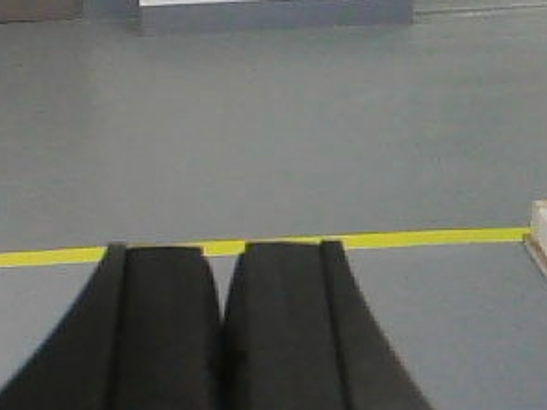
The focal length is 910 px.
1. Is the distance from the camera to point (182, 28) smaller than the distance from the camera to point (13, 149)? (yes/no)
no
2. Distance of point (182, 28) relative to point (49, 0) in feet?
2
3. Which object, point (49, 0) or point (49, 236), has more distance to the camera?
point (49, 0)
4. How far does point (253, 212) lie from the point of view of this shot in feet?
7
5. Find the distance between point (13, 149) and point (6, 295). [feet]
2
